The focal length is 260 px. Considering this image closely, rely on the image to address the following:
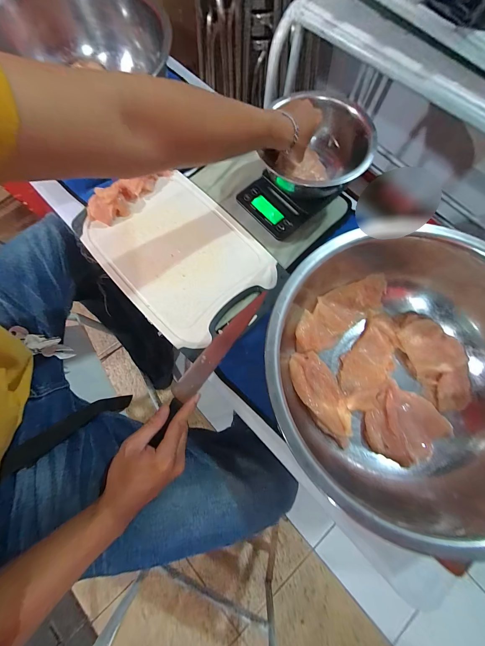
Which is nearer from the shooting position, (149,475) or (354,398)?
(149,475)

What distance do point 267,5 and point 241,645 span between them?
1712mm

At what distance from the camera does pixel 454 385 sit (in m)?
0.39

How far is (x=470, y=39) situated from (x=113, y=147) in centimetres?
52.6

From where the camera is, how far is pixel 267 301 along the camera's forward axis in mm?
440

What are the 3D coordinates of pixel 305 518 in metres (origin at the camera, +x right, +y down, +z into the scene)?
(0.196, 0.605, 0.799)

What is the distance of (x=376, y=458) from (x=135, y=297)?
45.3cm

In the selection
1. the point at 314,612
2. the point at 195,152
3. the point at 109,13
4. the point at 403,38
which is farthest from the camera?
the point at 314,612

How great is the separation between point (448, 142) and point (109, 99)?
1072 mm

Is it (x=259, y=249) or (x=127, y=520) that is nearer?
(x=127, y=520)

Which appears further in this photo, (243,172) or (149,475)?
(243,172)

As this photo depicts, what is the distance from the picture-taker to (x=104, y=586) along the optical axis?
738 mm

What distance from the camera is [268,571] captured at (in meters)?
0.76

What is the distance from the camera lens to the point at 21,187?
0.91 metres

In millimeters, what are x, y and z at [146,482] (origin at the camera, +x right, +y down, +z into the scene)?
(-110, 184, 298)

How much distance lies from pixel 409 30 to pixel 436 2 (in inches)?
1.62

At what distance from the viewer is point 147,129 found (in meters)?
0.24

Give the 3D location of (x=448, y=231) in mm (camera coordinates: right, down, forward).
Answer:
(270, -120, 339)

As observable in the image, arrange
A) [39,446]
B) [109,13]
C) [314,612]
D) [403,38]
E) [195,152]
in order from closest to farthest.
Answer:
[195,152] < [39,446] < [403,38] < [109,13] < [314,612]

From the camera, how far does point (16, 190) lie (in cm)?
90.8

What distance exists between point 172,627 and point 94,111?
3.702ft

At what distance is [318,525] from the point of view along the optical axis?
30.91 inches

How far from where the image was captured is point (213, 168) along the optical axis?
1.732 feet
